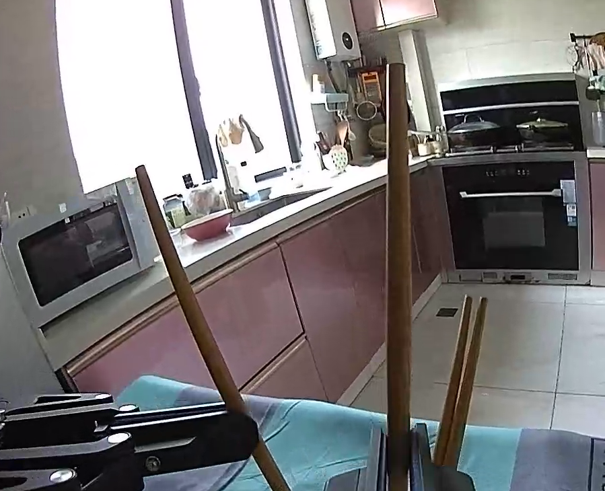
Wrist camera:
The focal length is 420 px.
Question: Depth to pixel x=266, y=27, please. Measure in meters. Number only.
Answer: 2.246

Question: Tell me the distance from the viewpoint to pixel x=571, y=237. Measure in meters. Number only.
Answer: 1.878

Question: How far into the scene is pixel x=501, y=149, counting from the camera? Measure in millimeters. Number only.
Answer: 2046

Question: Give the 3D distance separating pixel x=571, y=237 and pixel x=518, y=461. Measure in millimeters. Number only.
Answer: 2070

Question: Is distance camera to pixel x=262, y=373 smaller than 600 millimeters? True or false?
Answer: false

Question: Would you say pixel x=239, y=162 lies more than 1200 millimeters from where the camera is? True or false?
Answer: true

